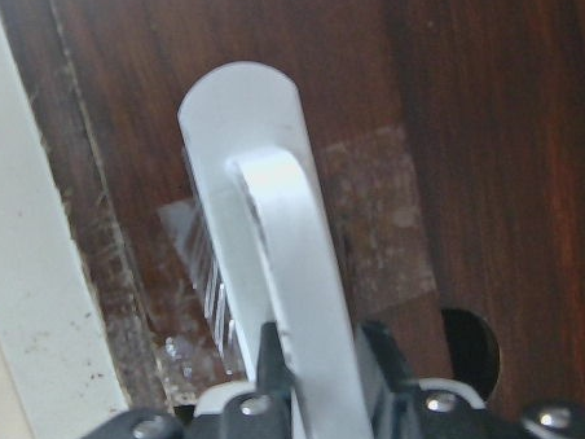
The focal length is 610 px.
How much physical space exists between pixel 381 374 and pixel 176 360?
7.0cm

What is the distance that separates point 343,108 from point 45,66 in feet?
0.264

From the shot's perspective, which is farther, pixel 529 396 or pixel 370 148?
pixel 529 396

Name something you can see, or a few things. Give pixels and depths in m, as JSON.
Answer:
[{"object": "white bar", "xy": [281, 236], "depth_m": 0.138}]

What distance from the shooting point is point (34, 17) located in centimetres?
15.3

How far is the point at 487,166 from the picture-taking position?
0.179m

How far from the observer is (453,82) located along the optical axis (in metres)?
0.171

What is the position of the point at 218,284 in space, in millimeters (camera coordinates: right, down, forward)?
(-21, 18, 169)

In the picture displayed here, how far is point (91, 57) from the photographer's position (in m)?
0.155

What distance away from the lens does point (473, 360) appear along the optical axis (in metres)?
0.194

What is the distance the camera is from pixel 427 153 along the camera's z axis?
0.176m

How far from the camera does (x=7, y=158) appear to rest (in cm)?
16.2

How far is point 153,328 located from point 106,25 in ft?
0.273

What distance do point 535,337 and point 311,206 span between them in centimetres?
9.9

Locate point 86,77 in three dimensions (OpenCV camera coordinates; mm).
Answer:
(-54, -37, 156)

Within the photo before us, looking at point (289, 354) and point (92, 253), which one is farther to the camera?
point (92, 253)

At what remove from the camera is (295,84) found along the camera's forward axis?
16.5 centimetres

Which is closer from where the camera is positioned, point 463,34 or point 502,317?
point 463,34
